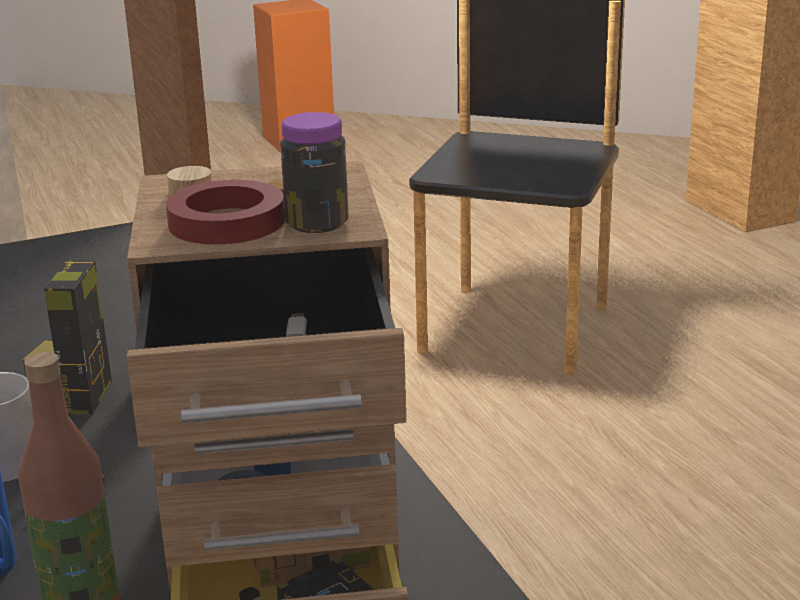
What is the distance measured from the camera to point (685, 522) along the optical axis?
2.496 m

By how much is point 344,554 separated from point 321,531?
169 millimetres

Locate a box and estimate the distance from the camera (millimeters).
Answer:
(79,335), 1615 millimeters

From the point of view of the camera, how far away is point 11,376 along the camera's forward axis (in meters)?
1.557

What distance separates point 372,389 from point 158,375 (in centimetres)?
17.4

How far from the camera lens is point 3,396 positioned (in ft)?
5.153

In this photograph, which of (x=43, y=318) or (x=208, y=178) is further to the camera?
(x=43, y=318)

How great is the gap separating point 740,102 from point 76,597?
2.983 metres

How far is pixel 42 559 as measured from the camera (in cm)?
121.1

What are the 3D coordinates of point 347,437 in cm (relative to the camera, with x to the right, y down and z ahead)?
(-4.7, 12.4, 113.8)

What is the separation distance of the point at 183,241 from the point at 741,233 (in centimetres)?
293.2

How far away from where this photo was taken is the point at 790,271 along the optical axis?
357.8 cm

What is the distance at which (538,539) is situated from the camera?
245.7 cm

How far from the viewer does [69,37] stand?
5433 mm

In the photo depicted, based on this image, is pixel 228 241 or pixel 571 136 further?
pixel 571 136

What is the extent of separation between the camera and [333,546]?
1.210 meters

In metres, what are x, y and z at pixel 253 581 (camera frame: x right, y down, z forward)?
(-0.153, 0.294, 1.321)

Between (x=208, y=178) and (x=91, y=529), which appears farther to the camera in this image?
(x=208, y=178)
